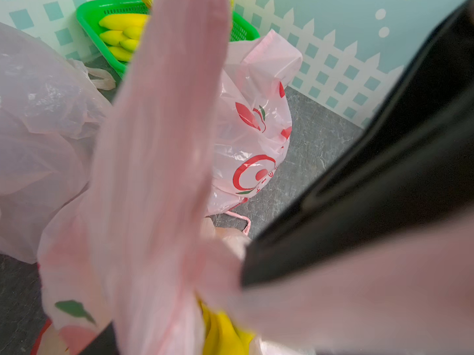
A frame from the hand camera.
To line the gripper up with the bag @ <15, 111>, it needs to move 0.221 m to the left.
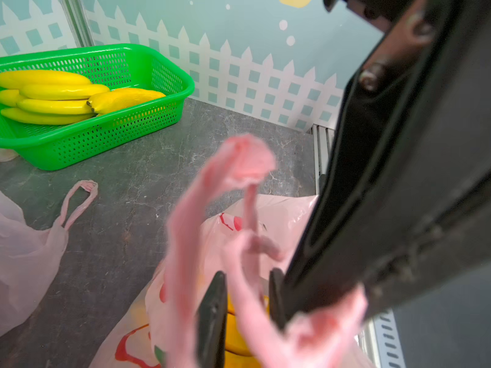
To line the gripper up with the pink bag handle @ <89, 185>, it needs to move 0.288 m to the left.
